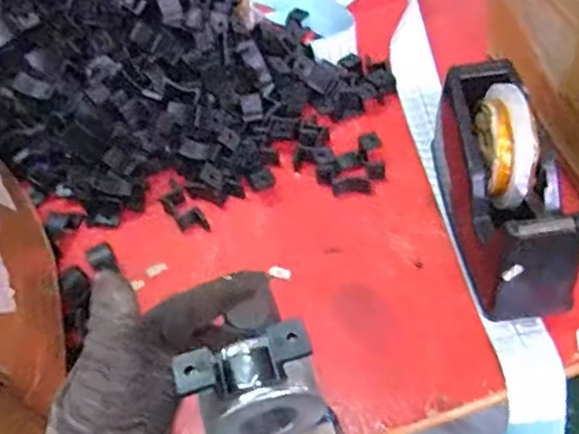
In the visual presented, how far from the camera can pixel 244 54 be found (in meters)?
0.636

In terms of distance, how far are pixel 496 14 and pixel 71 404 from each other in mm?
497

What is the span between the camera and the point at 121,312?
0.294 metres

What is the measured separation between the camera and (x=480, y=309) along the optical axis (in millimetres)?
471

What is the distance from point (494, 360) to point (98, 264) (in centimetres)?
33.1

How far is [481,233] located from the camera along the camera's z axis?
46.5cm

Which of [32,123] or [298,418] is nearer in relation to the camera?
[298,418]

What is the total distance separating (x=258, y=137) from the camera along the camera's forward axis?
60.8 centimetres

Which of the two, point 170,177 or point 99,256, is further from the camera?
point 170,177

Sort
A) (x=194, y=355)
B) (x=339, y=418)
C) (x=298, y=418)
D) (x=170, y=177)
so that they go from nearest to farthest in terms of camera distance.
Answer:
(x=194, y=355)
(x=298, y=418)
(x=339, y=418)
(x=170, y=177)

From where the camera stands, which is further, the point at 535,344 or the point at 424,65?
the point at 424,65

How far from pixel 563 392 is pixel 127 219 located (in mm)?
401

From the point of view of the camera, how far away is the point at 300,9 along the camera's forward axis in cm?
73.7

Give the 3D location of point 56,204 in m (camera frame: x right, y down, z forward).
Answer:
(-0.218, -0.011, 0.610)

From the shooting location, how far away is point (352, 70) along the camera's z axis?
654mm

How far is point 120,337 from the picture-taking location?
11.45 inches

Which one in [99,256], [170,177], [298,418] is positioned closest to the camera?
[298,418]

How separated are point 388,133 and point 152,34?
24.4cm

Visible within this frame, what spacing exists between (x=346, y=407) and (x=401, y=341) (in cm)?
6.7

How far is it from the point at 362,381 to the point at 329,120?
0.279 metres

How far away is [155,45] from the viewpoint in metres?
0.618

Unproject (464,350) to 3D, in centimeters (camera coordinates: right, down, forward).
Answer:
(13.2, 10.0, 45.1)

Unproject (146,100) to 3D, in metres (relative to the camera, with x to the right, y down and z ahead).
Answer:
(-0.127, -0.104, 0.579)
